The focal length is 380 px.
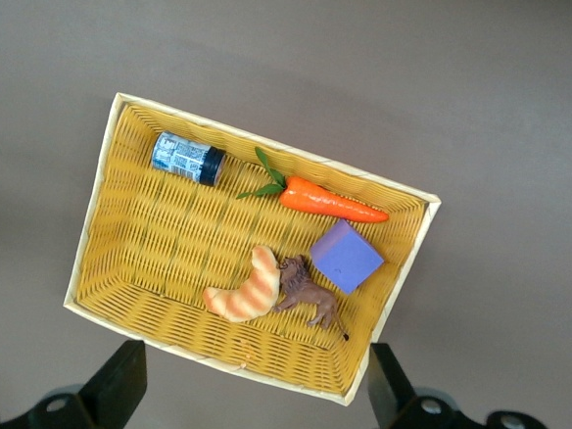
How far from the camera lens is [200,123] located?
0.424 meters

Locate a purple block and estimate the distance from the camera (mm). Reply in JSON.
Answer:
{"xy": [346, 256], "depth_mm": 448}

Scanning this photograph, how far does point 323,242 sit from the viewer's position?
48.2 cm

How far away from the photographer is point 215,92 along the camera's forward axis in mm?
480

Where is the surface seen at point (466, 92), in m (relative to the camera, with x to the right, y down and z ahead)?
(0.228, -0.154, 0.474)

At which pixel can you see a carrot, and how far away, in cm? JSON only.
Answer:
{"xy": [328, 199], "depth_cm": 46.8}

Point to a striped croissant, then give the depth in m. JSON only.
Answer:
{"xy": [239, 290], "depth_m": 0.503}

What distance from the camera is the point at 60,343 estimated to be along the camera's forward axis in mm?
550

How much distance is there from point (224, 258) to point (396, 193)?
241 millimetres

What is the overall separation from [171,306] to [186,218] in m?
0.126

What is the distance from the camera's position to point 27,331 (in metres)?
0.548

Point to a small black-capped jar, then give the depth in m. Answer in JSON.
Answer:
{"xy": [189, 159], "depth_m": 0.446}

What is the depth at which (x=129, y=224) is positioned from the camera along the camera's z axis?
0.513 metres

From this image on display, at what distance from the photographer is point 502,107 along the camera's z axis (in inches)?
18.74

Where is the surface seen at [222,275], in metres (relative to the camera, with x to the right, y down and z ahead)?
(-0.087, 0.084, 0.523)

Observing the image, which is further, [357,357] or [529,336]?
[529,336]

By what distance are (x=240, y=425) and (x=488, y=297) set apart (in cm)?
40.7

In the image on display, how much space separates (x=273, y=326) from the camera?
1.743 feet

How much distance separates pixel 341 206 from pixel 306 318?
170mm

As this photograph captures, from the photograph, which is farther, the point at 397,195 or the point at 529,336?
the point at 529,336
